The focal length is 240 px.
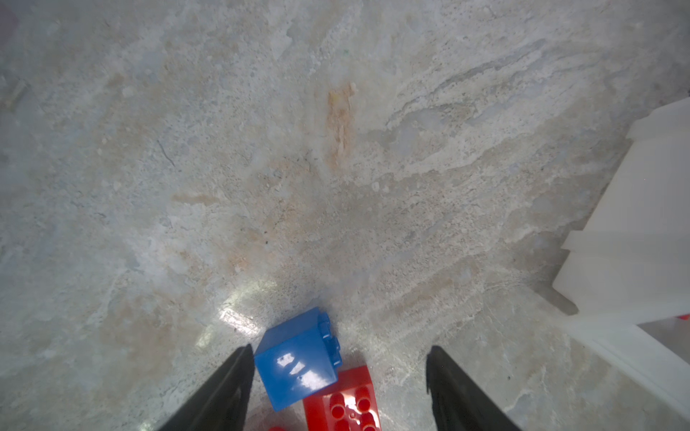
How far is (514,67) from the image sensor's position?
0.577 feet

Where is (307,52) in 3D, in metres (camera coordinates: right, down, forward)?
(-0.022, -0.107, 0.166)

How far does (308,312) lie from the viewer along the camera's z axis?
0.162m

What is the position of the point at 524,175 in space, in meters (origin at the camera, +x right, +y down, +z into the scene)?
(0.134, -0.030, 0.177)

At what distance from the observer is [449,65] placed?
0.566 ft

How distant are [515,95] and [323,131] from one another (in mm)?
142

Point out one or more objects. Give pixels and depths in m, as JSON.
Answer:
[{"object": "blue lego", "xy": [298, 358], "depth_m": 0.134}, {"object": "red lego", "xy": [341, 401], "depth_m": 0.148}]

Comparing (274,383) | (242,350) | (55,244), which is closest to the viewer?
(242,350)

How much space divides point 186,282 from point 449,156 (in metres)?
0.197

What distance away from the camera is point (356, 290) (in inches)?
6.63

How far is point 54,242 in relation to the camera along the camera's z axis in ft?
0.509

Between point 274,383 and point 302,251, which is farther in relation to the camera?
point 302,251

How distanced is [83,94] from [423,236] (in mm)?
241

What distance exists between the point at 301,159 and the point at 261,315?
4.04 inches

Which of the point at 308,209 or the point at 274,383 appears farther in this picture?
the point at 308,209

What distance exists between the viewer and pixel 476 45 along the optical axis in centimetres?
17.4

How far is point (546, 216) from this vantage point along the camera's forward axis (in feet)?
0.584

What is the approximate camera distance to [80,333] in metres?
0.156
